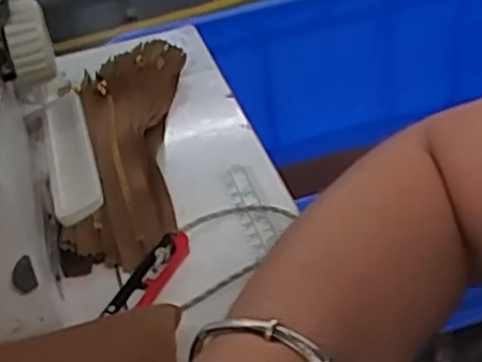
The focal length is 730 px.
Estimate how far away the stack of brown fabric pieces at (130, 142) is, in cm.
48.2
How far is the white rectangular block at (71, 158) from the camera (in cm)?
38.0
